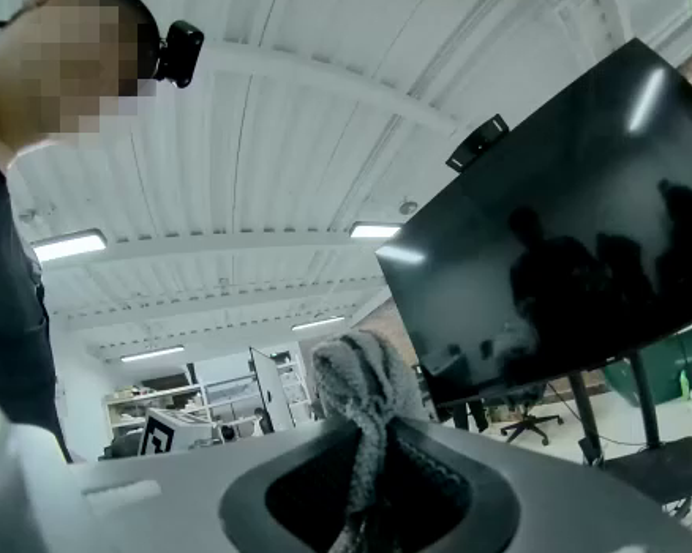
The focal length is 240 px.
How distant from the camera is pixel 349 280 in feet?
14.82

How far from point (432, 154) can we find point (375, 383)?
8.641ft

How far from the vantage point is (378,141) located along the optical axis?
6.423 ft

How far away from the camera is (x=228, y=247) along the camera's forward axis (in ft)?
7.80

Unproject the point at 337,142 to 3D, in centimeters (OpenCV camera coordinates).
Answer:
(-9.1, -110.5, 187.4)

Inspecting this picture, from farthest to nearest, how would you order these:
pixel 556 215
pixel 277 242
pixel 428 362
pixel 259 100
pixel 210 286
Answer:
pixel 210 286, pixel 277 242, pixel 259 100, pixel 428 362, pixel 556 215

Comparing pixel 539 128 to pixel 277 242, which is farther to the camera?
pixel 277 242

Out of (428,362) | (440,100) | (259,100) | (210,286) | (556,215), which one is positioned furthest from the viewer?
(210,286)

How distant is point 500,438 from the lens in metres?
1.86

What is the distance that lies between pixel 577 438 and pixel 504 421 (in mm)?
1089

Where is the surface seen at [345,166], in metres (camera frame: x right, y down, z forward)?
(-0.023, -1.011, 2.127)

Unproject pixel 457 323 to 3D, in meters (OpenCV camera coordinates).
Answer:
(0.377, 0.156, 0.742)

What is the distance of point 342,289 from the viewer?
4.44 meters

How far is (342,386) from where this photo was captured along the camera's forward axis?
0.279 ft

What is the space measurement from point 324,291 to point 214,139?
3.10m

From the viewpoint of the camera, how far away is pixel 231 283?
3348 millimetres

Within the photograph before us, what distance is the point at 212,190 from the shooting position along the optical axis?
6.257ft

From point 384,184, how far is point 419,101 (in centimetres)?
94.3

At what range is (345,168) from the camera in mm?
2144

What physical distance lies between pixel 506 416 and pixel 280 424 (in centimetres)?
253.9

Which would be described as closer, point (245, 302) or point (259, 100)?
point (259, 100)

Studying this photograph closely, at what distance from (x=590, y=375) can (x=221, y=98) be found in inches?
160.77

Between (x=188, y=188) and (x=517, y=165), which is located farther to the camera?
(x=188, y=188)
